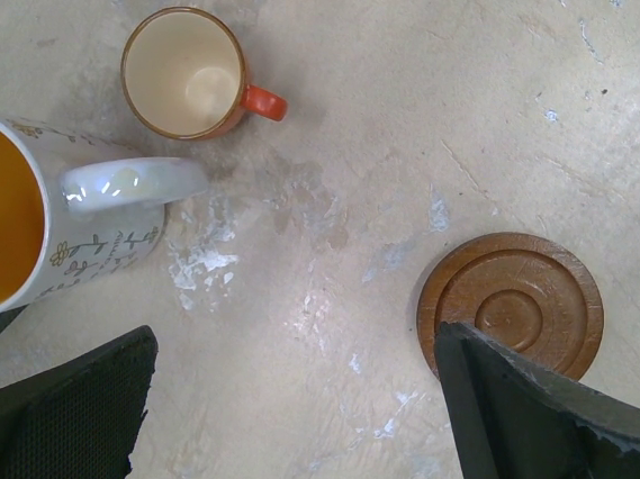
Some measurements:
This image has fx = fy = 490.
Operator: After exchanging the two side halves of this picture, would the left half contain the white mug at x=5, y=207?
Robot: no
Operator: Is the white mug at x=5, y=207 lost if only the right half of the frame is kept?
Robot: yes
